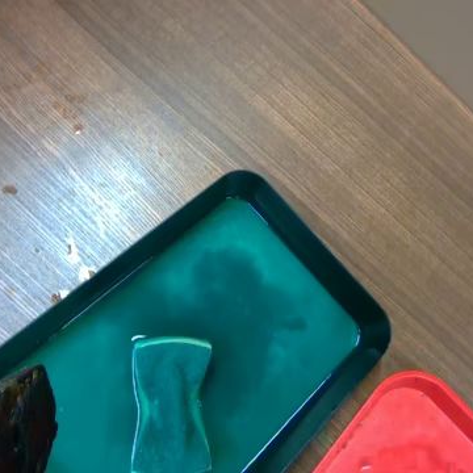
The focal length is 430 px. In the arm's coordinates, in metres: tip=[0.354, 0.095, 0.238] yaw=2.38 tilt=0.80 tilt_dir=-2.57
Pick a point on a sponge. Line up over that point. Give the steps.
Sponge: pixel (170, 356)
Going straight down, the gripper lands at: (190, 380)
Gap right in the picture ≈ -0.015 m
Gap up in the picture ≈ 0.016 m
Picture right, in the arm's axes = (cos(yaw), sin(yaw)) = (cos(2.38), sin(2.38)) = (-0.724, 0.690)
Picture up, in the arm's axes = (-sin(yaw), cos(yaw)) = (-0.690, -0.724)
Move = gap right × picture right + gap up × picture up = -0.015 × (-0.724, 0.690) + 0.016 × (-0.690, -0.724) = (0.000, -0.022) m
Goal = tip + move = (0.354, 0.095) + (0.000, -0.022) = (0.354, 0.073) m
Length of the move = √(0.000² + (-0.022)²) = 0.022 m
Lined up before moving (within 0.02 m)? 0.022 ≥ 0.02, so no
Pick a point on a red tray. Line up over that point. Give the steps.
Red tray: pixel (413, 432)
Going straight down, the gripper lands at: (190, 380)
Gap right in the picture ≈ 0.189 m
Gap up in the picture ≈ -0.040 m
Picture right, in the arm's axes = (cos(yaw), sin(yaw)) = (cos(2.38), sin(2.38)) = (-0.724, 0.690)
Picture up, in the arm's axes = (-sin(yaw), cos(yaw)) = (-0.690, -0.724)
Move = gap right × picture right + gap up × picture up = 0.189 × (-0.724, 0.690) + (-0.040) × (-0.690, -0.724) = (-0.109, 0.159) m
Goal = tip + move = (0.354, 0.095) + (-0.109, 0.159) = (0.245, 0.254) m
Length of the move = √((-0.109)² + 0.159²) = 0.193 m
Lined up before moving (within 0.02 m)? 0.193 ≥ 0.02, so no
